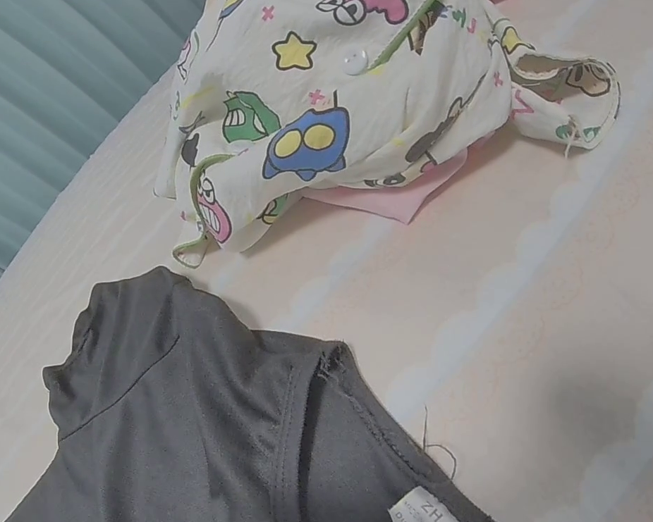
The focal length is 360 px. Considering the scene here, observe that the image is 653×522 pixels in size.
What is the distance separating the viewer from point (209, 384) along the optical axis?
17.3cm

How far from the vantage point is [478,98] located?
0.571 feet

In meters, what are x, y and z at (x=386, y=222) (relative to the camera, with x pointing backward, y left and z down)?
(-0.212, -0.033, -0.022)

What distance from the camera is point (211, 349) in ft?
0.594

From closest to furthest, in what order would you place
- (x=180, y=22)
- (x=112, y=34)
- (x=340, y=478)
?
(x=340, y=478)
(x=112, y=34)
(x=180, y=22)

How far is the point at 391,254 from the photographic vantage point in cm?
19.6

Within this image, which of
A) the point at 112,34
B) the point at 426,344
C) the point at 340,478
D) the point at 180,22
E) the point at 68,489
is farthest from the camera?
the point at 180,22

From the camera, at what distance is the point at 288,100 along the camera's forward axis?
193 mm

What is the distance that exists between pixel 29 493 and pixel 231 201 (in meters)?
0.297

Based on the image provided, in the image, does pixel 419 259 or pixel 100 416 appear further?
pixel 100 416

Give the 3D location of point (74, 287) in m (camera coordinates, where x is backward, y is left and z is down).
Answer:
(-0.404, 0.323, 0.021)

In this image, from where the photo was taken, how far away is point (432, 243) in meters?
0.189

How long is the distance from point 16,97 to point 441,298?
1.533 m

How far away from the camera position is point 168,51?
129.4 centimetres

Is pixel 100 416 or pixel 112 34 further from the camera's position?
pixel 112 34

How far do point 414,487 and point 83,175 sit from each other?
1.041 m

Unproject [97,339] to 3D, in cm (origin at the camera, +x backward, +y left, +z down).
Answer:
(-28.4, 20.6, 6.5)

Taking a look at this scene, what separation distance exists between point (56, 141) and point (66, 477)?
1.400m

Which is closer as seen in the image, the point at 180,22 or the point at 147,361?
the point at 147,361

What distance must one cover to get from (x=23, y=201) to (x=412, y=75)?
1.536m

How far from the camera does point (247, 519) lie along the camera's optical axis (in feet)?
0.418

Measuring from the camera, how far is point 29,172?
1.112 metres

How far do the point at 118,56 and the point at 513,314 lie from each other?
153.8cm
